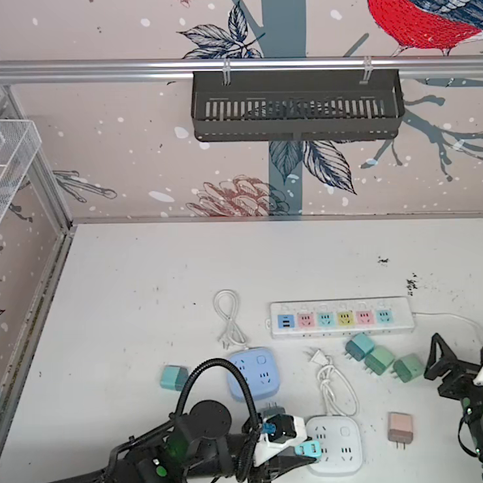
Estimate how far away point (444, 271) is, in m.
1.120
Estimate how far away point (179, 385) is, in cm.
92.4
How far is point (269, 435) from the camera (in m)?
0.632
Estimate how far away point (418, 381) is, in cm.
93.9
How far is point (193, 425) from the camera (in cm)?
60.7
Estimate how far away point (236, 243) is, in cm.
120.2
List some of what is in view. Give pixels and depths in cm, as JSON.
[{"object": "dark teal charger plug", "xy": [361, 344], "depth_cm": 96.9}, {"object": "white cable of blue cube", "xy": [226, 301], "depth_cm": 106.5}, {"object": "white multicolour power strip", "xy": [343, 318], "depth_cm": 100.6}]
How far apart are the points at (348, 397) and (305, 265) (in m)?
0.340
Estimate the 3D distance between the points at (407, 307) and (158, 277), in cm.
57.2
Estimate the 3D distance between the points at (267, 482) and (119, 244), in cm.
74.4
